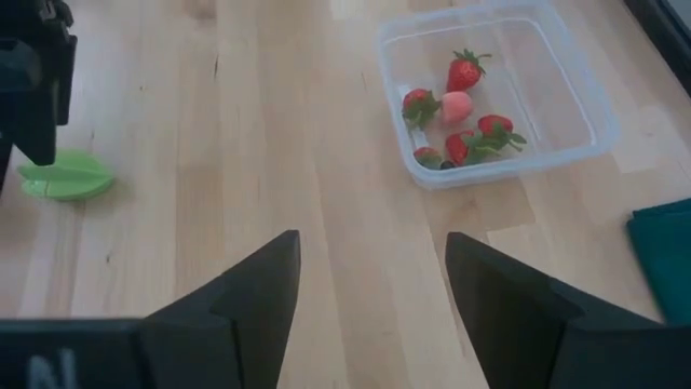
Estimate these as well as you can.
From where the picture was taken, point (519, 292) is about 0.072m away.
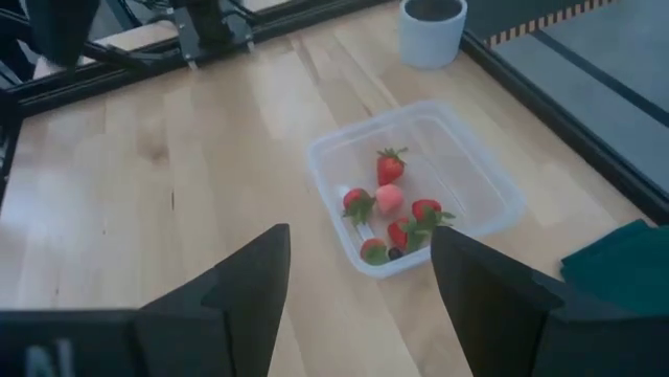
From where the picture was taken, point (638, 137) is about 1.529m away.
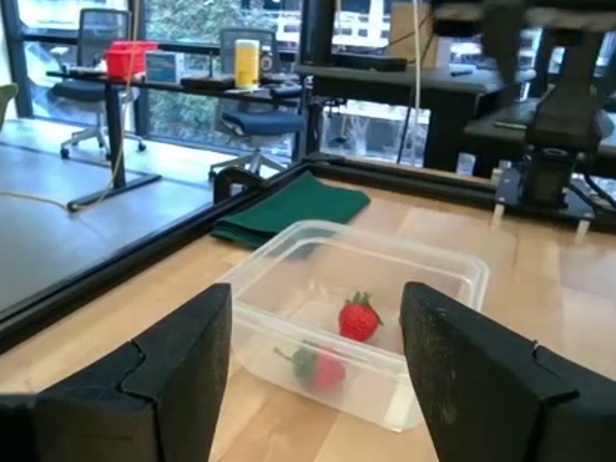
From where the picture was taken, point (83, 171) is about 3.014m away.
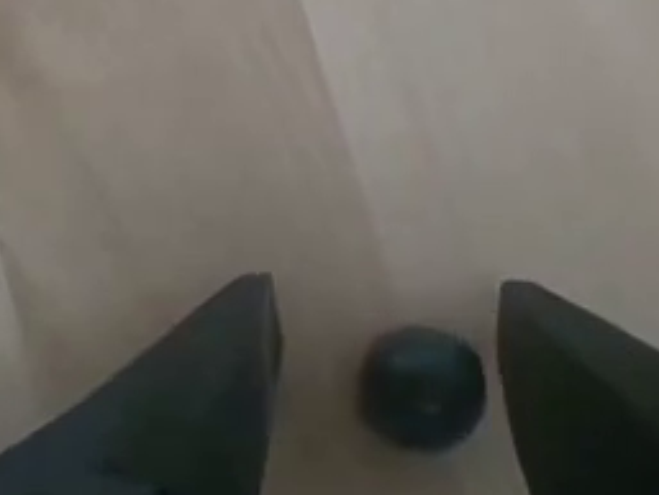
From where the picture was taken, point (124, 324) is about 0.102m away.
